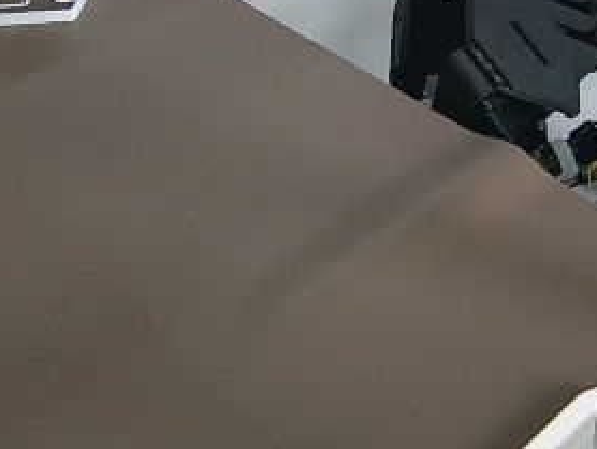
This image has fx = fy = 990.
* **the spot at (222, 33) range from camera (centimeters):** 104.7
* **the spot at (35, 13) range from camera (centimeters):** 111.9
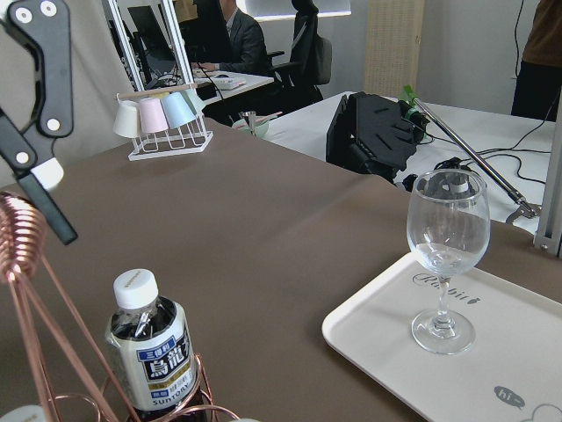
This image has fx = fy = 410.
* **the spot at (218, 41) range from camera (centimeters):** 206.7
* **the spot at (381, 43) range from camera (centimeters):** 271.3
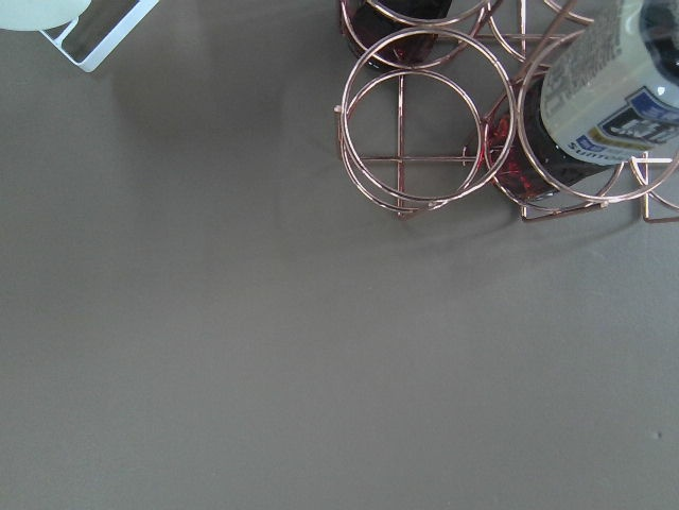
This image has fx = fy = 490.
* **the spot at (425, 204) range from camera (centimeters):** 35.8
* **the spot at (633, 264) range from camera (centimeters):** 35.8
